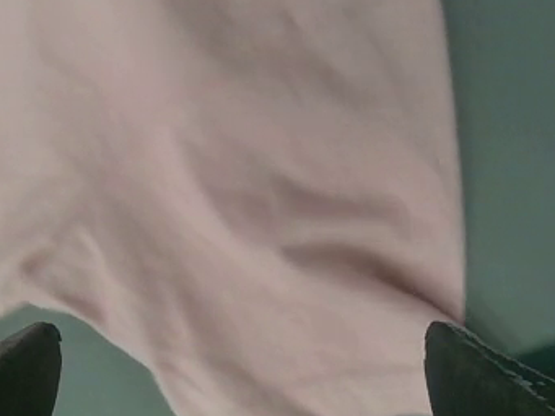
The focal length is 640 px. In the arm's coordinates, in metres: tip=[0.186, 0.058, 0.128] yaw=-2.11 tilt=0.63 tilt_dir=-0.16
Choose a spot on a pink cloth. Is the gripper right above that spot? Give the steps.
Pink cloth: pixel (129, 91)
Where the gripper would land: (319, 218)
Error right in the image ≈ -0.077 m
Error up in the image ≈ 0.047 m
Image right, in the arm's axes = (cos(yaw), sin(yaw)) = (cos(-2.11), sin(-2.11)) = (-0.513, -0.858)
Image up, in the arm's axes = (-sin(yaw), cos(yaw)) = (0.858, -0.513)
Move = error right × image right + error up × image up = -0.077 × (-0.513, -0.858) + 0.047 × (0.858, -0.513) = (0.080, 0.042) m
New position = tip + move = (0.186, 0.058) + (0.080, 0.042) = (0.266, 0.100) m
Distance to move = √(0.080² + 0.042²) = 0.090 m
Lined up (within 0.02 m)? 0.090 ≥ 0.02, so no
